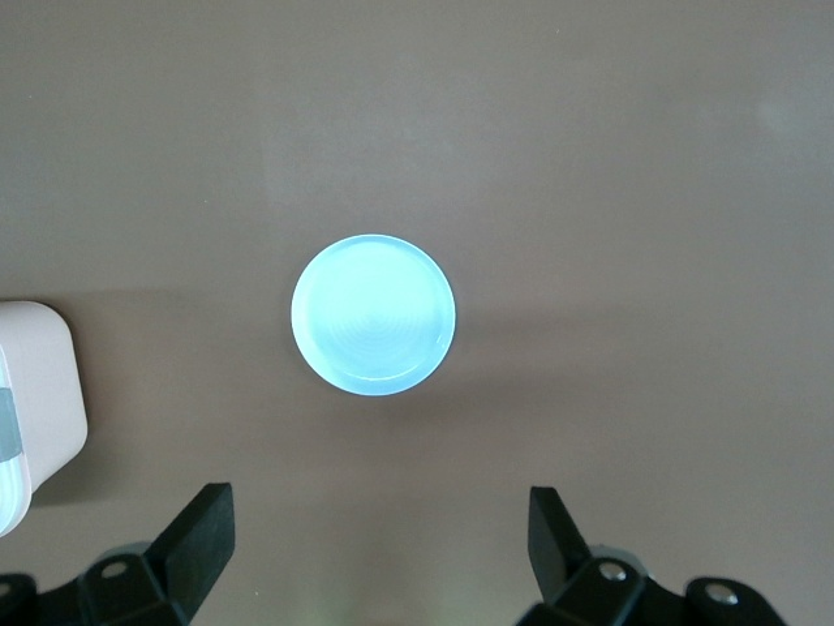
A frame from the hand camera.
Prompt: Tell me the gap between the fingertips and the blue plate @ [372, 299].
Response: 42.2 cm.

